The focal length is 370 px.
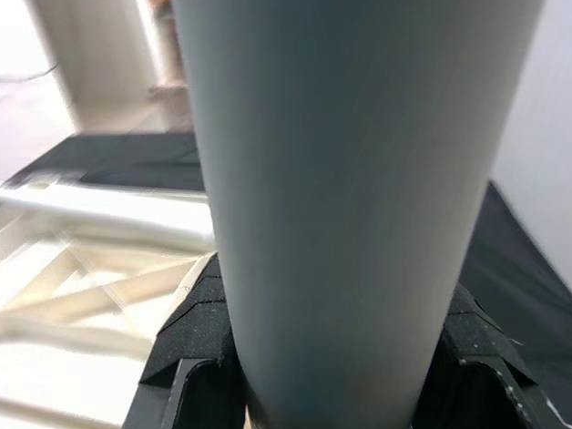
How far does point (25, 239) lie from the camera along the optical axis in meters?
0.486

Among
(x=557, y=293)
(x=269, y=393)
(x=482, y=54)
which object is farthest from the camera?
(x=557, y=293)

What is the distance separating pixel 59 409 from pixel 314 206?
34.6 centimetres

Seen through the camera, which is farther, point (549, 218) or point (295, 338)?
point (549, 218)

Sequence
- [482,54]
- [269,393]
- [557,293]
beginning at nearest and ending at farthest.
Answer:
[482,54] → [269,393] → [557,293]

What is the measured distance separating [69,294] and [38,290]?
0.043 metres

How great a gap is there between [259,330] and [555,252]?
46.4 centimetres

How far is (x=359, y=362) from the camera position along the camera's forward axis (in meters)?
0.055

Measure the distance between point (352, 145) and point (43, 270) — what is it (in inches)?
19.47

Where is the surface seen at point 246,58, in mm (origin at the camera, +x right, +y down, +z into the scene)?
(-4, -18, 41)

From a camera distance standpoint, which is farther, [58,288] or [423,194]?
[58,288]

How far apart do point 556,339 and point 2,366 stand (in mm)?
493

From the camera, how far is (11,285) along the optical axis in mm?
426

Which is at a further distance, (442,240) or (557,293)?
(557,293)

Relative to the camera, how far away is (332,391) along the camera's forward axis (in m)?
0.057

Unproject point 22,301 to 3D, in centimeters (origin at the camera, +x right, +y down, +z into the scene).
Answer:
(-28.7, 9.4, 40.3)

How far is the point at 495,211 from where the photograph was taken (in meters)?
0.500

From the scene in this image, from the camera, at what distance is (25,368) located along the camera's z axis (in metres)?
0.330

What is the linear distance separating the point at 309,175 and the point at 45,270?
489mm

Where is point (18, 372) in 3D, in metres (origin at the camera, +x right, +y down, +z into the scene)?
(-0.234, 0.139, 0.326)

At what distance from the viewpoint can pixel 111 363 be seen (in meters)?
0.324

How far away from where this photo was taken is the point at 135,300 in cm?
38.2

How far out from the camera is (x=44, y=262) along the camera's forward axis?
454mm
